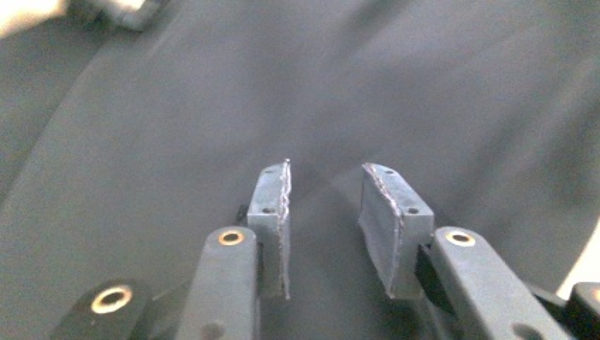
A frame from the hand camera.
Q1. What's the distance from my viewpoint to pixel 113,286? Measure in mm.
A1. 61 millimeters

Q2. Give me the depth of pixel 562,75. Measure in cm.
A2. 16.6 centimeters

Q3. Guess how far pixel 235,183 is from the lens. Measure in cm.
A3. 17.1 centimeters

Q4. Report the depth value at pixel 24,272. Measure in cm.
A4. 14.9 centimeters

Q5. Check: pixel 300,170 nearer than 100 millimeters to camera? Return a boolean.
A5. false

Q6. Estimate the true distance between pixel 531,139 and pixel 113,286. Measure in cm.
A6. 18.9 centimeters

